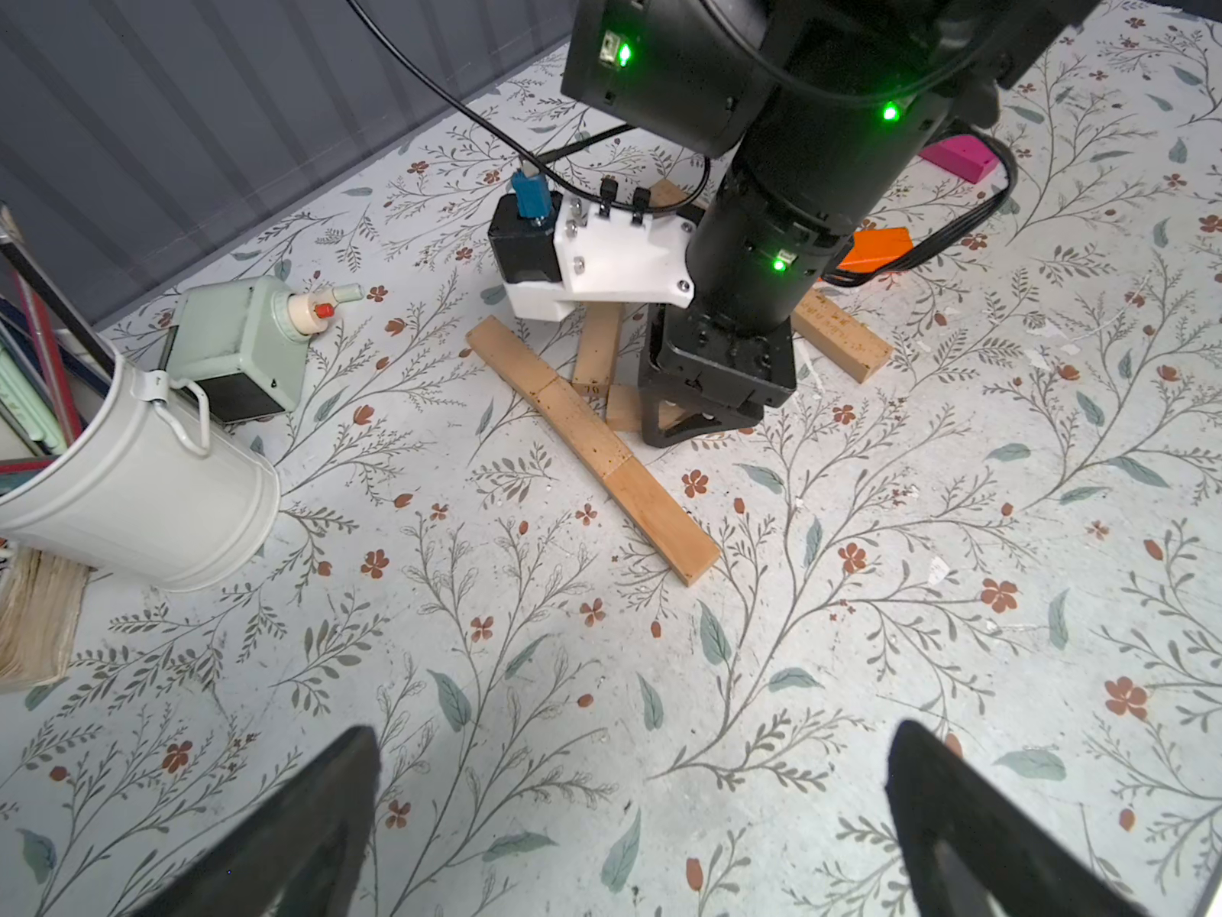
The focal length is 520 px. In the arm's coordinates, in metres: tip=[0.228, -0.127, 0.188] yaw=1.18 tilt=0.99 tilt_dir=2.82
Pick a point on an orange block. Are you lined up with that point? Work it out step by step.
Orange block: at (876, 240)
Going straight down, the gripper lands at: (668, 760)
Gap right in the picture: about 0.161 m
Gap up in the picture: about 0.300 m
Picture right, in the arm's axes = (cos(yaw), sin(yaw)) = (cos(1.18), sin(1.18)) = (0.381, 0.925)
Picture up, in the arm's axes = (-sin(yaw), cos(yaw)) = (-0.925, 0.381)
Move = gap right * picture right + gap up * picture up = 0.161 * (0.381, 0.925) + 0.300 * (-0.925, 0.381) = (-0.216, 0.263) m
Goal = tip + move = (0.228, -0.127) + (-0.216, 0.263) = (0.012, 0.136) m
Distance to move = sqrt((-0.216)^2 + 0.263^2) = 0.340 m
Lined up (within 0.02 m)? 0.340 >= 0.02, so no
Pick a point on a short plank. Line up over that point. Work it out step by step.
Short plank: at (687, 549)
Going straight down, the gripper lands at: (668, 760)
Gap right in the picture: about 0.015 m
Gap up in the picture: about 0.094 m
Picture right, in the arm's axes = (cos(yaw), sin(yaw)) = (cos(1.18), sin(1.18)) = (0.381, 0.925)
Picture up, in the arm's axes = (-sin(yaw), cos(yaw)) = (-0.925, 0.381)
Move = gap right * picture right + gap up * picture up = 0.015 * (0.381, 0.925) + 0.094 * (-0.925, 0.381) = (-0.081, 0.050) m
Goal = tip + move = (0.228, -0.127) + (-0.081, 0.050) = (0.147, -0.077) m
Distance to move = sqrt((-0.081)^2 + 0.050^2) = 0.095 m
Lined up before the move (within 0.02 m)? 0.095 >= 0.02, so no
